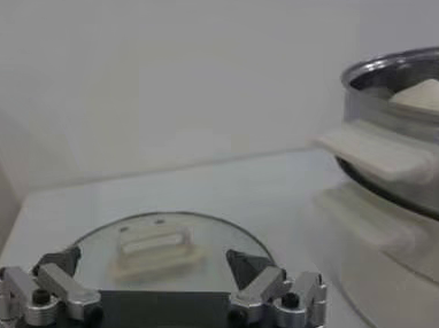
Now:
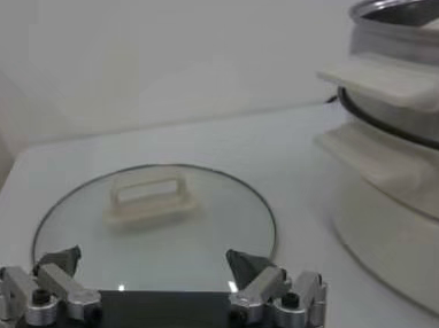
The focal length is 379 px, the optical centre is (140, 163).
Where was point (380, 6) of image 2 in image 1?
[371, 68]
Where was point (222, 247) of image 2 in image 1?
hidden
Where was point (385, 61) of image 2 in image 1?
[376, 131]
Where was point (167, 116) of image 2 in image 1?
[170, 161]
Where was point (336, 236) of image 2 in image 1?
[339, 289]
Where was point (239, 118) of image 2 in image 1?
[241, 162]
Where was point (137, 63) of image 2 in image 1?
[140, 111]
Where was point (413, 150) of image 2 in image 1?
[407, 216]
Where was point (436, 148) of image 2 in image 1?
[428, 216]
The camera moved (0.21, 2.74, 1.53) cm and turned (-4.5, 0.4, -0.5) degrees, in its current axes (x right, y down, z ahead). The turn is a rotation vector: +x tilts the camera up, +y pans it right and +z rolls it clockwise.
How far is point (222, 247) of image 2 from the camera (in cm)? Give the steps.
In image 1: hidden, so can't triangulate
Depth ≈ 40.7 cm
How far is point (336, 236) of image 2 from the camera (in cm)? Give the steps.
In image 1: (339, 289)
Lens distortion: small
Without the rotation = (339, 289) rotated by (4.5, -0.4, 0.5) degrees = (330, 258)
Shift in y = 258 - 236 = 22 px
Pixels from centre = 258 - 163 = 95 px
Depth = (focal length × move down - pixels from centre × move ahead) / shift = (379 × 2.74 - 95 × 1.53) / 22 = (1038.46 - 145.35) / 22 = 893.11 / 22 = 40.6 cm
